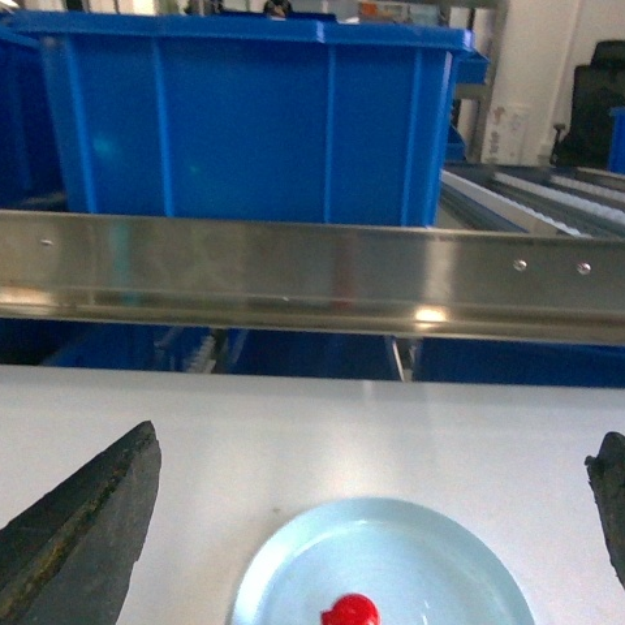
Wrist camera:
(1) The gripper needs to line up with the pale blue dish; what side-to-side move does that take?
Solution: Right by 3.4 cm
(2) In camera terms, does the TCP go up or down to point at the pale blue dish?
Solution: Down
